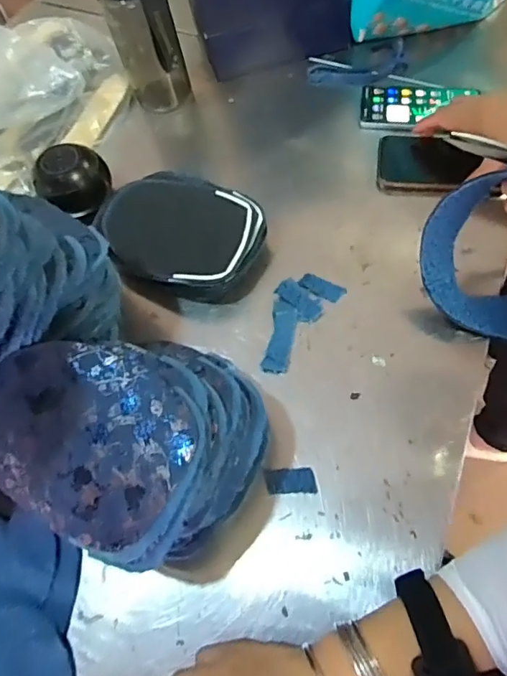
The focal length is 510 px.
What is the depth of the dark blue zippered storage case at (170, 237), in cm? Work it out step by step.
Edges: (103, 204), (256, 261)
Actual size: about 17.6 cm
Size in the image = sqrt((256 - 103)^2 + (261 - 204)^2) = 163 px
Depth = focal length * actual size / size in the image = 510 * 17.6 / 163 = 55.1 cm
